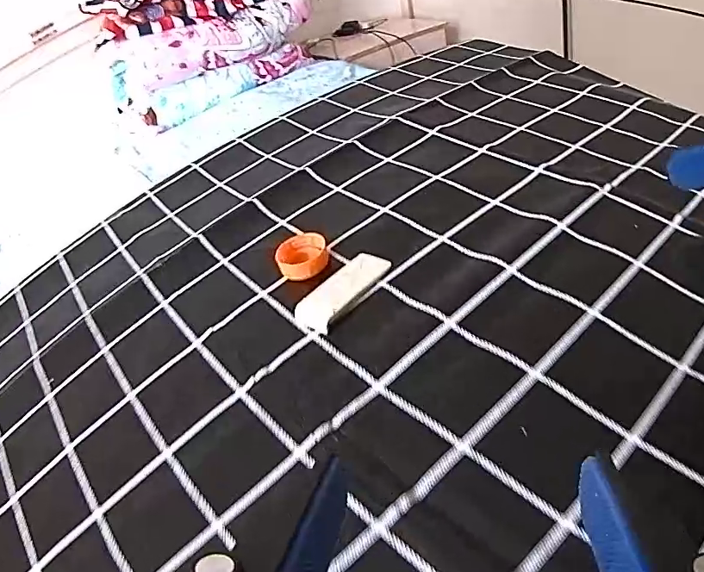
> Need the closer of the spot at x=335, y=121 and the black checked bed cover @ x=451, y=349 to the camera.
black checked bed cover @ x=451, y=349
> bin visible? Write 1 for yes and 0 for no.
0
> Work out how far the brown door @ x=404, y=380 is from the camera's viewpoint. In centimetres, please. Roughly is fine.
No brown door in this image
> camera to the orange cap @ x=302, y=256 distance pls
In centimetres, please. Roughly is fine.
31
